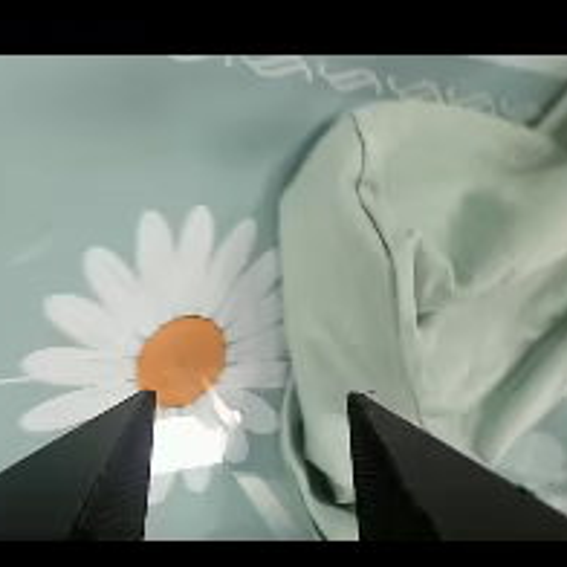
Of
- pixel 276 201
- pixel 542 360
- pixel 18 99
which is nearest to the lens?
pixel 18 99

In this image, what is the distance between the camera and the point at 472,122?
0.326m

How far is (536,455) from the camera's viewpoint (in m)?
0.437

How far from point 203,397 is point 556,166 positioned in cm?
22.3

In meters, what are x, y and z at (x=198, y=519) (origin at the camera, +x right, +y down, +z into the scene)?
(-0.036, 0.101, 0.293)

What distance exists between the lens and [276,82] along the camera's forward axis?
0.263m

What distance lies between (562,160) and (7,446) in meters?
0.301

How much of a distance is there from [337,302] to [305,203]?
48mm

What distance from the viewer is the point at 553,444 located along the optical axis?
444mm

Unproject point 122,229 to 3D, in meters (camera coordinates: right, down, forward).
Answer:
(-0.056, -0.019, 0.240)

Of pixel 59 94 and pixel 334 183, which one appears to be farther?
pixel 334 183

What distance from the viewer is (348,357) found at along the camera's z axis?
317 millimetres

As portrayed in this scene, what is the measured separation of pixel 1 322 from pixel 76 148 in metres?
0.062

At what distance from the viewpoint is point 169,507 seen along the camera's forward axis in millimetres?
282

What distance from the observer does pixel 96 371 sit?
0.811ft

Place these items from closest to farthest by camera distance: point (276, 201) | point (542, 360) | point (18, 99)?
point (18, 99)
point (276, 201)
point (542, 360)

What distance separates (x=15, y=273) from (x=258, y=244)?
93 mm

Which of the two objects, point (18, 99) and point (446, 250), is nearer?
point (18, 99)

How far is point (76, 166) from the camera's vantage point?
22.6cm

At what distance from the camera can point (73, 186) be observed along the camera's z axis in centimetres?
22.7

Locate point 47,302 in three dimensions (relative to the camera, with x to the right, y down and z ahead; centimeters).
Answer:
(-7.9, 0.6, 23.1)

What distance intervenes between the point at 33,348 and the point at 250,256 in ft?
0.291

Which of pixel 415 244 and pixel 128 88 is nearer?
pixel 128 88
